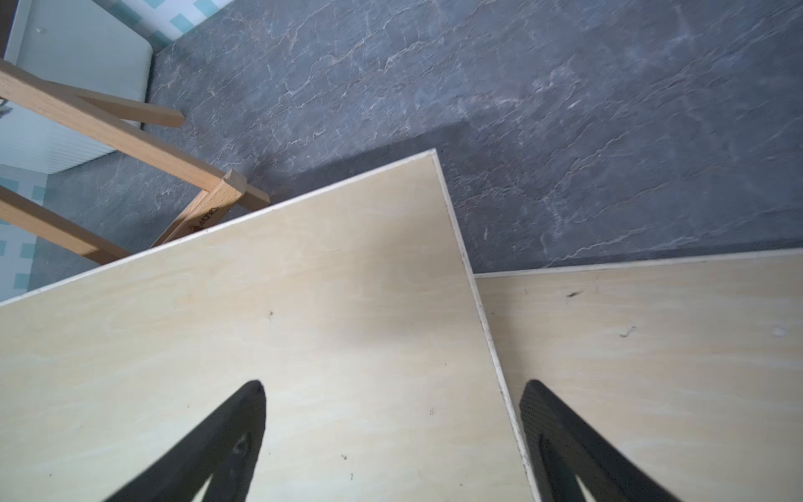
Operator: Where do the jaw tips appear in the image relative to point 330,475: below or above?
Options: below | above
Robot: above
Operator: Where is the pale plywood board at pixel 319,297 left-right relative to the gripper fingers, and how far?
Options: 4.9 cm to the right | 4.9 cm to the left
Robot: 4.9 cm to the left
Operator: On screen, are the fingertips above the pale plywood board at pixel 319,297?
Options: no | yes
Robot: no
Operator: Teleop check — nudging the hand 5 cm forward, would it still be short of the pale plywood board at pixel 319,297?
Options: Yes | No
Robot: Yes
